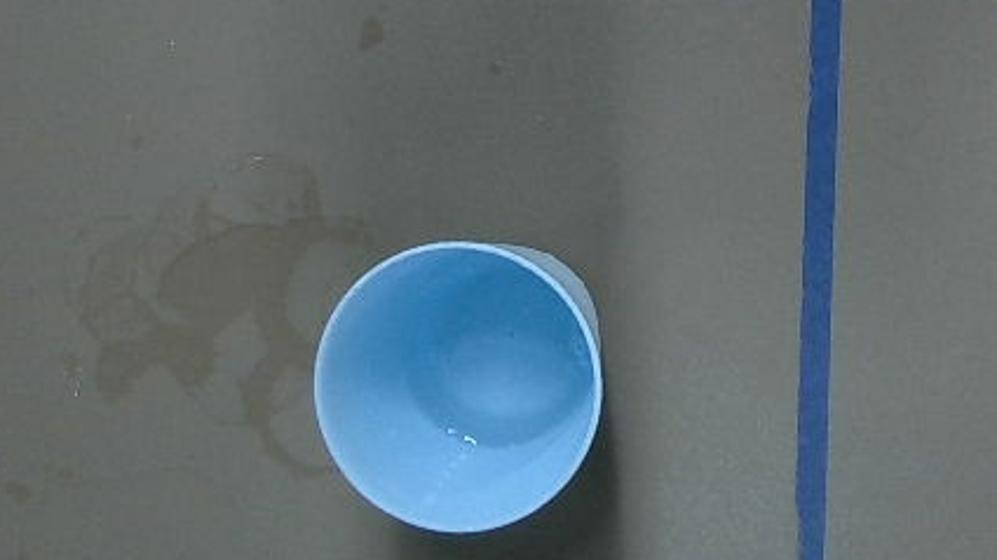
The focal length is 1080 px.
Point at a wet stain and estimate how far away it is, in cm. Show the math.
Location: (214, 296)
Endpoints: (199, 403), (253, 156)
Apparent span = √((253 - 199)² + (403 - 156)²) = 253 px
Real span ≈ 8.9 cm
Depth = focal length × real span / apparent span = 1080 × 8.9 / 253 = 38.0 cm
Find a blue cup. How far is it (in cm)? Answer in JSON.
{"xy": [460, 373], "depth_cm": 36.2}
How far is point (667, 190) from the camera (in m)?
0.367
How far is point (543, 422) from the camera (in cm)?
35.2
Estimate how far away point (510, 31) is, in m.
0.370
